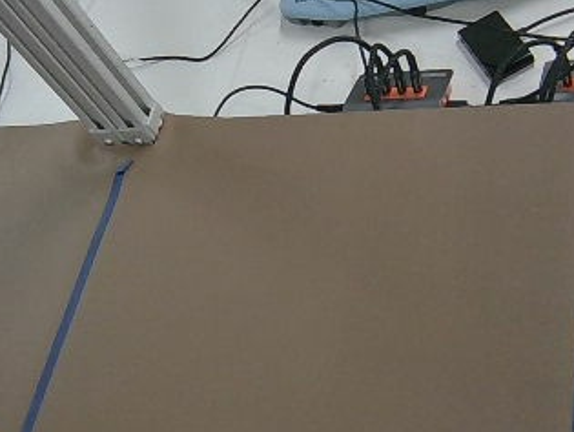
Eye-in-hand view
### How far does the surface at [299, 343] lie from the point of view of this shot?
59.5 cm.

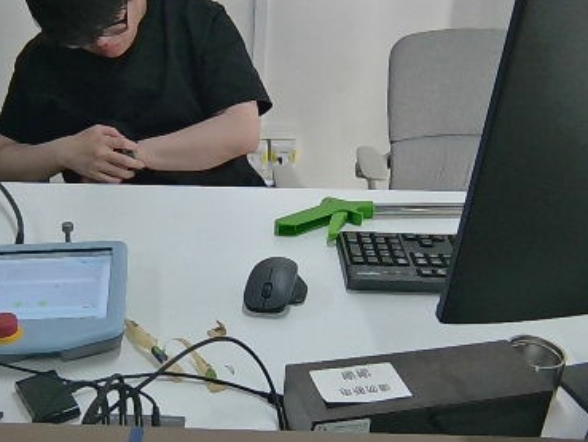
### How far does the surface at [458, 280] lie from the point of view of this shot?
62.3 cm.

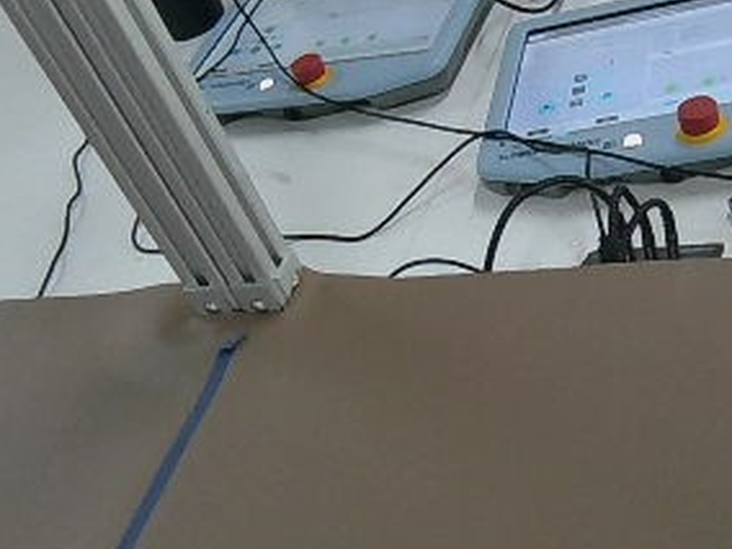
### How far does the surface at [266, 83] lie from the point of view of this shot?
112.2 cm.

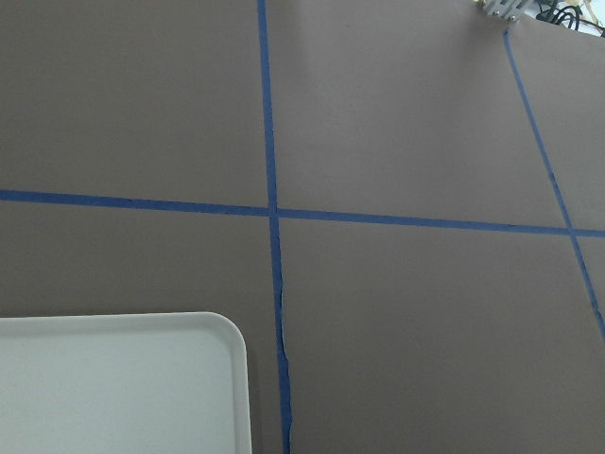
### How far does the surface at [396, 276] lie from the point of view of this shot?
46.2 cm.

